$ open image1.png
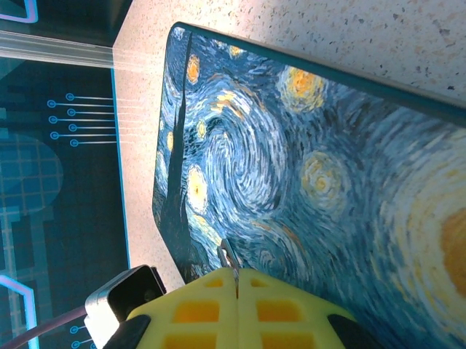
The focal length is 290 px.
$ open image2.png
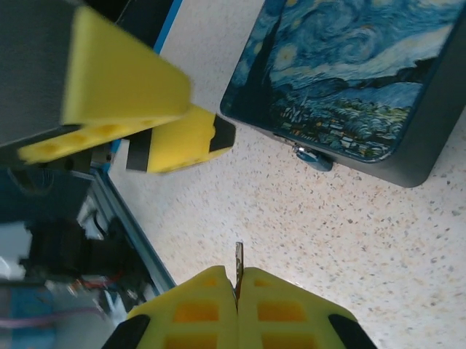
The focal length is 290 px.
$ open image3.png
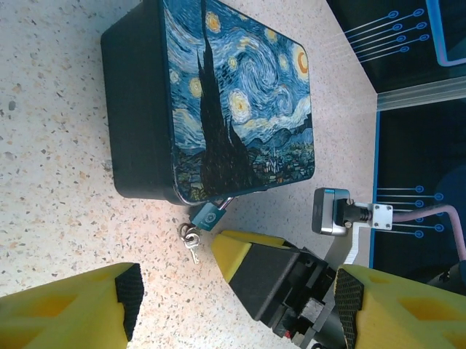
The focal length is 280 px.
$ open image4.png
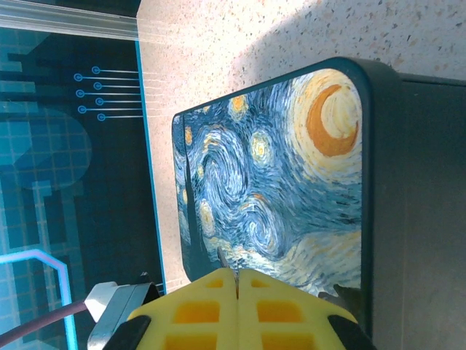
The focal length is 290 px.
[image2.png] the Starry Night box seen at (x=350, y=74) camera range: 18.3 cm
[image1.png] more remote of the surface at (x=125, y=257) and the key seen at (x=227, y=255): the surface at (x=125, y=257)
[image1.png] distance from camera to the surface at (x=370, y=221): 6.2 cm
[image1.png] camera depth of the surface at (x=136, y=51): 48.2 cm
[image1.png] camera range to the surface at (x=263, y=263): 9.7 cm
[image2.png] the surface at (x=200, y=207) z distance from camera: 38.2 cm
